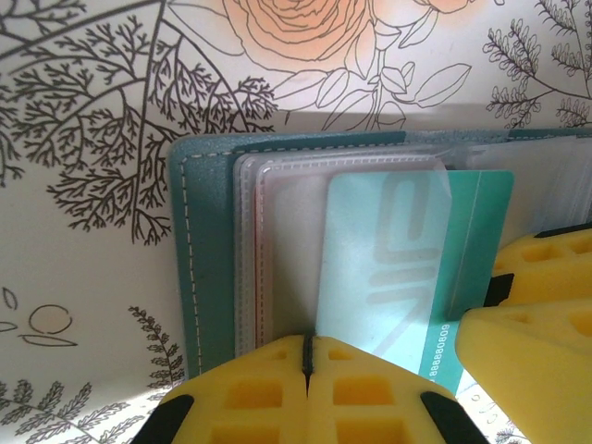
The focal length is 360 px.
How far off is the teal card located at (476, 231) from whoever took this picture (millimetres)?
It's 97 millimetres away.
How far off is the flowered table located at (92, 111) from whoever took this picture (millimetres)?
It's 66 millimetres away.
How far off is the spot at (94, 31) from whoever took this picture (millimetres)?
It's 63 millimetres away.
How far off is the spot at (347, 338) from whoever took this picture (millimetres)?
It's 95 millimetres away.
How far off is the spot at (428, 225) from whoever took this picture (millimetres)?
It's 91 millimetres away.
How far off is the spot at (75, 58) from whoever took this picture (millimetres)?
It's 63 millimetres away.
